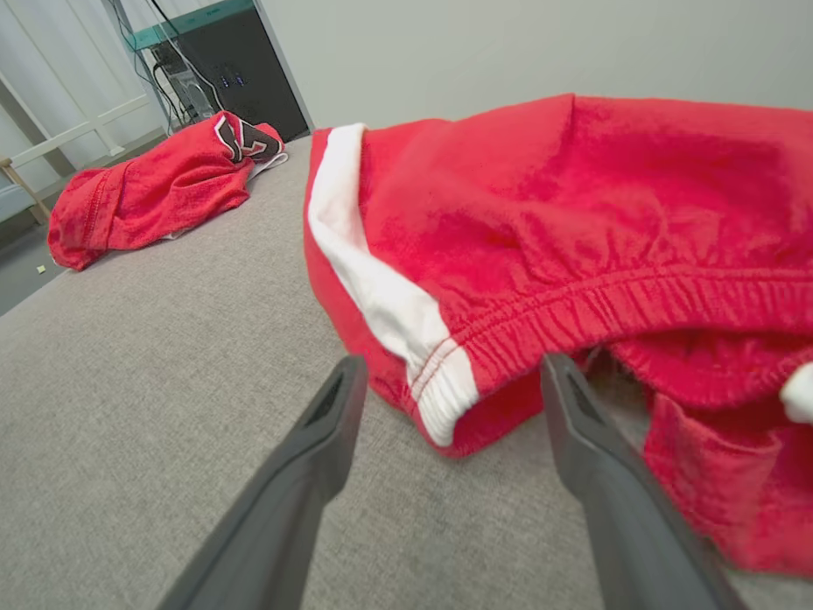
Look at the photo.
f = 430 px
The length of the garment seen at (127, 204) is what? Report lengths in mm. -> 211
